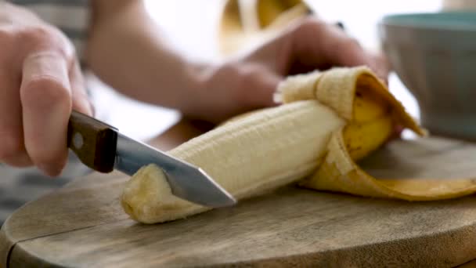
**Question:** Please tell me the depth of the knife at pixel [136, 156] as seen from the camera.
**Answer:** Approx. 51.4 cm.

**Question:** Please tell me the depth of the banana at pixel [281, 143] as seen from the camera.
**Answer:** Approx. 57.3 cm.

**Question:** Please tell me the depth of the point at [135, 83] as seen from the camera.
**Answer:** Approx. 82.3 cm.

**Question:** Please tell me the depth of the point at [129, 211] as seen from the camera.
**Answer:** Approx. 51.9 cm.

